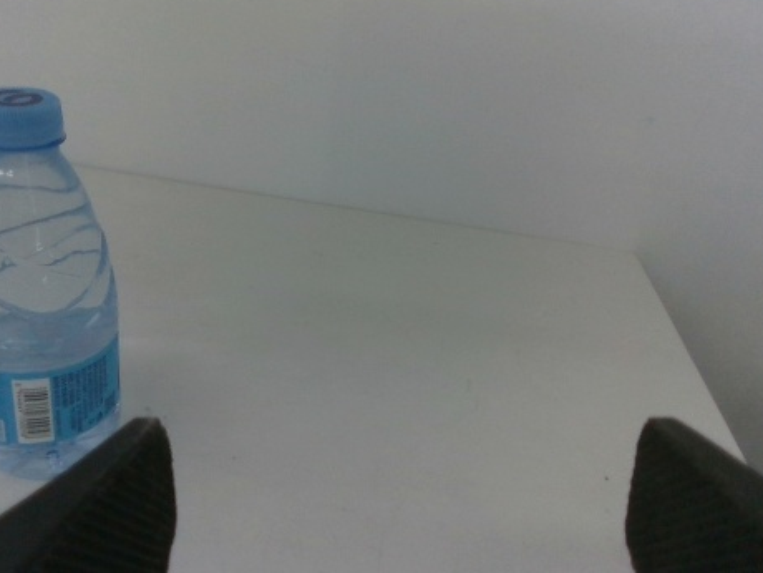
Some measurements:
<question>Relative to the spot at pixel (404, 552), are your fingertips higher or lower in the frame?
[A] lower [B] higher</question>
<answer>[B] higher</answer>
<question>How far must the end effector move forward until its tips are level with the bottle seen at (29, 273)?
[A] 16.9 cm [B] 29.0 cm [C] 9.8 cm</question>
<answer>[A] 16.9 cm</answer>
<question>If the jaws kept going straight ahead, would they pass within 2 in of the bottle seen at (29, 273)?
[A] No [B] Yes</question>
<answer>[A] No</answer>
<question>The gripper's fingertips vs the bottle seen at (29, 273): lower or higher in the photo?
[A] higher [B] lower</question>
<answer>[B] lower</answer>
